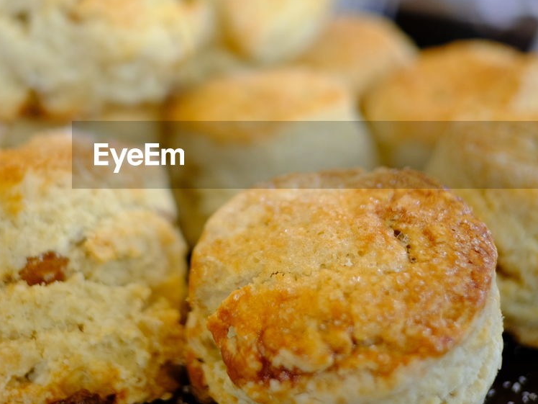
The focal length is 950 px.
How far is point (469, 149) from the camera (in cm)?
22.3
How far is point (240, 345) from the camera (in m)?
0.182
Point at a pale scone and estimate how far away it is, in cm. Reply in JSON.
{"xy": [344, 312], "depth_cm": 18.0}
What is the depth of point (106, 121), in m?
0.265
